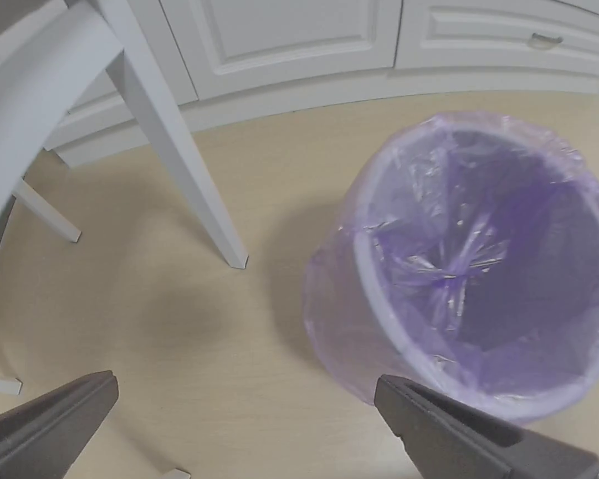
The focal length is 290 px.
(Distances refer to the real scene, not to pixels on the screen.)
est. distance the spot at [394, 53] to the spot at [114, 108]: 574 mm
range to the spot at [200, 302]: 419 mm
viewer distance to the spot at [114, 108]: 473 mm
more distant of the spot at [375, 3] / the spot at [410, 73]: the spot at [410, 73]
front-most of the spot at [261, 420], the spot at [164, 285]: the spot at [261, 420]
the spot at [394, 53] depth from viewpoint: 508 mm
